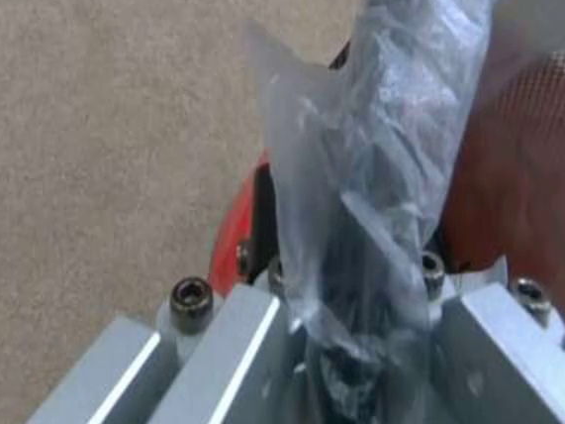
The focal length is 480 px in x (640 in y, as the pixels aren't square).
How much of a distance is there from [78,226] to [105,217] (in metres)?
0.021

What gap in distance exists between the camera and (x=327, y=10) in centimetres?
56.5

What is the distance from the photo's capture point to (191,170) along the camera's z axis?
43.7cm

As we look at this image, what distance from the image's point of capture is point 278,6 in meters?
0.546

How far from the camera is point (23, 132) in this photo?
0.406 m

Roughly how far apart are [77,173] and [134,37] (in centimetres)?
13.0

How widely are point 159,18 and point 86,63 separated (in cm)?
8.6

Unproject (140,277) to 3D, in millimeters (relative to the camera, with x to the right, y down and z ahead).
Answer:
(-114, 38, 390)

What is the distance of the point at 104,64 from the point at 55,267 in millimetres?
159

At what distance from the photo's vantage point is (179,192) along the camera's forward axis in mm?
426

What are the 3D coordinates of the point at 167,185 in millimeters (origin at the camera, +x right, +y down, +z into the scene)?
(-102, -18, 425)

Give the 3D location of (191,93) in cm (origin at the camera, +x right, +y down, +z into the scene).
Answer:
(-9.0, -8.8, 46.8)

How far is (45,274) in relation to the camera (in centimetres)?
37.0

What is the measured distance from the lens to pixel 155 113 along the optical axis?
17.64 inches

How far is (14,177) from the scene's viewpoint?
38.9cm

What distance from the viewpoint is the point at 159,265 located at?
0.398 metres
